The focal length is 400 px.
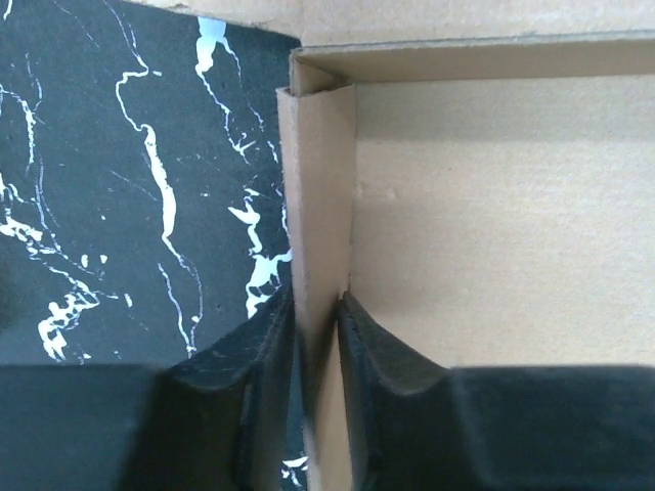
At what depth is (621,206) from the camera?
12.9 centimetres

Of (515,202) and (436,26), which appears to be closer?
(436,26)

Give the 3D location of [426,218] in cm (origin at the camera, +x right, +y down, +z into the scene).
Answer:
(3.9, -1.1, 14.6)

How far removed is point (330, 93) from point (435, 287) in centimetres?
8.6

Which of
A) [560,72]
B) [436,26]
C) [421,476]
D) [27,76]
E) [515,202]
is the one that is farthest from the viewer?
[27,76]

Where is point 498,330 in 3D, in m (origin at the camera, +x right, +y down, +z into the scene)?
(0.071, 0.033, 0.159)

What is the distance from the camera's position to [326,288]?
0.420 ft

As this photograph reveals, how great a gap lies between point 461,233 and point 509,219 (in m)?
0.02

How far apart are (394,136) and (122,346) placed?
180 mm

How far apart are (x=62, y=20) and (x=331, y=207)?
0.419 ft

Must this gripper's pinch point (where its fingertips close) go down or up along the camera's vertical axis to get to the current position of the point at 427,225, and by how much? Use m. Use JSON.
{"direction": "up", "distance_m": 0.027}

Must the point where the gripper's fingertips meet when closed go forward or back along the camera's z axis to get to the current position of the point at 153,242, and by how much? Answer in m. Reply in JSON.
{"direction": "forward", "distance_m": 0.034}

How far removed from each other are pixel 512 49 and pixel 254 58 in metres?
0.09

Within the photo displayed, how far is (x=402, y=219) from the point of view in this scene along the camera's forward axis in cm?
14.9

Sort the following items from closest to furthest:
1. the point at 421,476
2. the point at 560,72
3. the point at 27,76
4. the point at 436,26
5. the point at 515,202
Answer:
the point at 421,476 → the point at 436,26 → the point at 560,72 → the point at 515,202 → the point at 27,76

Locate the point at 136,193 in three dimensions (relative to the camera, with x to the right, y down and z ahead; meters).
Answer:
(-0.080, -0.024, 0.174)

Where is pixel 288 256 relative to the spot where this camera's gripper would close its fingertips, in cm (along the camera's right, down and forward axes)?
(-1.2, -1.5, 2.1)

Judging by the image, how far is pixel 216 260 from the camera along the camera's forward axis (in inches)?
7.05

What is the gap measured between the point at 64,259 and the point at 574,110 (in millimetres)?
226

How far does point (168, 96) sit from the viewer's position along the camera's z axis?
15.3 centimetres

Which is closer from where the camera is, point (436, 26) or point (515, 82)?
point (436, 26)

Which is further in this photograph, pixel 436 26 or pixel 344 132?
pixel 344 132

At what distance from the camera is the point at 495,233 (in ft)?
0.47

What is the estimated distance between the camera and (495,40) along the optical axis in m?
0.08

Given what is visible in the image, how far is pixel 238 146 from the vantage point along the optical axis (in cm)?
15.5

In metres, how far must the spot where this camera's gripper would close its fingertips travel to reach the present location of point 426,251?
0.05

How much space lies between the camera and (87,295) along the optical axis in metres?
0.21
